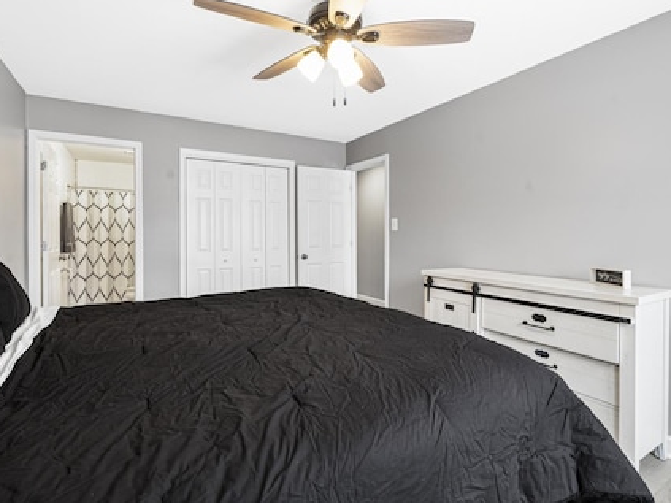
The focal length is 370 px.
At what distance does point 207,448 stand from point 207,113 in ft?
11.7

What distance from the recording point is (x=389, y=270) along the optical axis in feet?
13.9

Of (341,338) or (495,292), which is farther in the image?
(495,292)

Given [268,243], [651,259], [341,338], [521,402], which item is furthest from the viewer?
[268,243]

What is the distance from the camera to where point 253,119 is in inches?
152

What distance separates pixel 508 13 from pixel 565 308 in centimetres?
167

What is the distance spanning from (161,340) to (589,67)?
2.88 metres

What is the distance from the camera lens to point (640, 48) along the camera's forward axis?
208 cm

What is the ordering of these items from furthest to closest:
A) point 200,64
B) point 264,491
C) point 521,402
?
1. point 200,64
2. point 521,402
3. point 264,491

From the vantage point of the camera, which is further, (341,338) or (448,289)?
(448,289)

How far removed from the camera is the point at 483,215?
10.1 feet

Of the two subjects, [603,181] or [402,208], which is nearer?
[603,181]

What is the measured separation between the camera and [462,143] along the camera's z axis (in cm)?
326

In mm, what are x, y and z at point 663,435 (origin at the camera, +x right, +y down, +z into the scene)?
(1758, 979, 2033)

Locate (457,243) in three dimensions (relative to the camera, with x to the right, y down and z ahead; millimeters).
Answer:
(1096, -80, 3324)

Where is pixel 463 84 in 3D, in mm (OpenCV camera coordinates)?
(1056, -1376, 2986)

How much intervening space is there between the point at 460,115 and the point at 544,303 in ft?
6.12

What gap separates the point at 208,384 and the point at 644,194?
2.48 m

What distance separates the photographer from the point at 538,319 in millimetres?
2212

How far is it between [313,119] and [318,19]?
2.15 metres

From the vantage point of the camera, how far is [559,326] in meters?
2.11

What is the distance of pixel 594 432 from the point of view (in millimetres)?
1212

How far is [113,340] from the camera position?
1385mm
